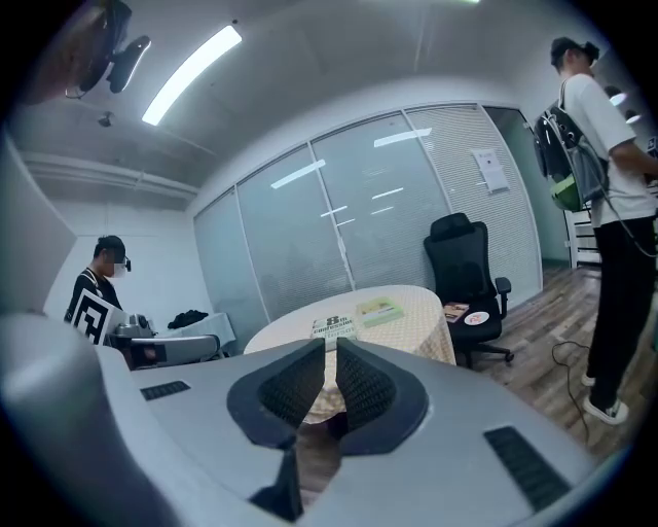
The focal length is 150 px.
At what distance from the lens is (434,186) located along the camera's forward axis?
4.003 feet

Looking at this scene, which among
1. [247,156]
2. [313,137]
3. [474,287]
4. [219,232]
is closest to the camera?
[474,287]

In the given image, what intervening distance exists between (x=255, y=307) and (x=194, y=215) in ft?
6.01

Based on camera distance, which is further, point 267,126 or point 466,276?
point 267,126

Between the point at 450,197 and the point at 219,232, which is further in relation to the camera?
the point at 219,232

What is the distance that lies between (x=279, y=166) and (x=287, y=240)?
2.920 ft

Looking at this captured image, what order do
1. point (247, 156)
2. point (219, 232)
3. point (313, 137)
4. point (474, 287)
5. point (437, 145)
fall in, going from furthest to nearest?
point (219, 232)
point (247, 156)
point (313, 137)
point (437, 145)
point (474, 287)

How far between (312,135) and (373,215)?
1.17 meters

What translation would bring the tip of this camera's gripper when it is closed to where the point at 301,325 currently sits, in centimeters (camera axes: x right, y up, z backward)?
(-14.5, -28.2, -69.3)

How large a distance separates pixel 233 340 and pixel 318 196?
2.24 m

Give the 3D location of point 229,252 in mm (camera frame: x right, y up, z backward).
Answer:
(-1321, 143, -1851)

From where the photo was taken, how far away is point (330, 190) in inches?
57.93

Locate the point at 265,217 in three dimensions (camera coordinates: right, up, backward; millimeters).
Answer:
(-734, 525, -1673)

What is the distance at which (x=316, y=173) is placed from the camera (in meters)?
1.49

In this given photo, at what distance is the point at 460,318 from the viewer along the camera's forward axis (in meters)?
0.81

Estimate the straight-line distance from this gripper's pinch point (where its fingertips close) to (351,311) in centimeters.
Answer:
74.1

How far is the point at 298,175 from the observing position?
1539 mm

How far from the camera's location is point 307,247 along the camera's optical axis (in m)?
1.57

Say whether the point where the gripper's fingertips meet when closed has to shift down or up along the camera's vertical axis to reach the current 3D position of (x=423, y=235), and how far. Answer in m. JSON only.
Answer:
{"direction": "up", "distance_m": 0.312}

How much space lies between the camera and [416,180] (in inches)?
49.52

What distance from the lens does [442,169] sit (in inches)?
46.35

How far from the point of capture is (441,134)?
1.13 metres

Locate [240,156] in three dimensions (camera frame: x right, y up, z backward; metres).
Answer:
(-1.224, 1.452, -1.708)

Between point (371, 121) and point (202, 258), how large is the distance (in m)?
2.92

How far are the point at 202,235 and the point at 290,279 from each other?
5.578 ft

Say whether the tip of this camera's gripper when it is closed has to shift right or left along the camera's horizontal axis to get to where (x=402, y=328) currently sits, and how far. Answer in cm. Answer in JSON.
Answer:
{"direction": "right", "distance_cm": 25.2}

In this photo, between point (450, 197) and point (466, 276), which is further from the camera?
point (450, 197)
